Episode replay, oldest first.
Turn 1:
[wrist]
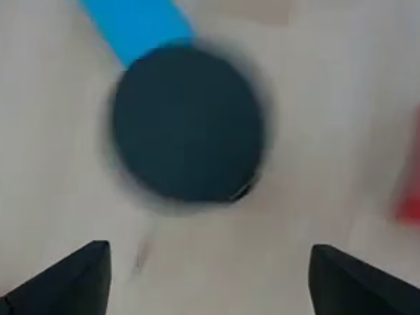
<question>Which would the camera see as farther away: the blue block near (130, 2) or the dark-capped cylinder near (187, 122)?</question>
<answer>The blue block.</answer>
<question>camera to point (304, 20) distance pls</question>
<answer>0.229 meters.</answer>
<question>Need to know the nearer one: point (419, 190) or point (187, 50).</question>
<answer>Point (187, 50).</answer>
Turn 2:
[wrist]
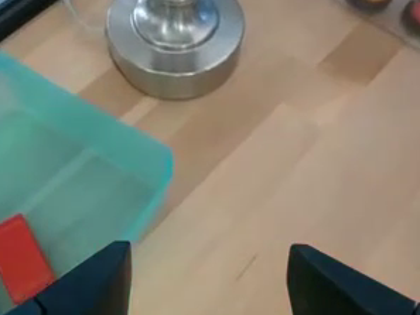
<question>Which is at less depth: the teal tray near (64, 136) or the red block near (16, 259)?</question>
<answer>The red block.</answer>
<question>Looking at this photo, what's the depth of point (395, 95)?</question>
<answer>0.451 meters.</answer>
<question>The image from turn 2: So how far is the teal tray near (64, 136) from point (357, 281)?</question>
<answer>0.346 meters.</answer>
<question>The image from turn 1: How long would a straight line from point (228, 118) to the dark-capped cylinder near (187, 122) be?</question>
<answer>0.011 meters.</answer>
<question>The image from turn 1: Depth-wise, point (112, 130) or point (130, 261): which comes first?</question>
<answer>Point (112, 130).</answer>
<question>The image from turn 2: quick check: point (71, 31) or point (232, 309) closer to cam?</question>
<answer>Point (232, 309).</answer>
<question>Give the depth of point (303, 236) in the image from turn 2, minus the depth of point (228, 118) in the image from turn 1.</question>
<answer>0.251 meters.</answer>
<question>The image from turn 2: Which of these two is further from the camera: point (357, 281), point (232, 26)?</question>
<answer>Point (232, 26).</answer>
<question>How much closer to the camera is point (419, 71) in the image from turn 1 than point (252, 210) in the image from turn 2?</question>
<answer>0.159 meters.</answer>
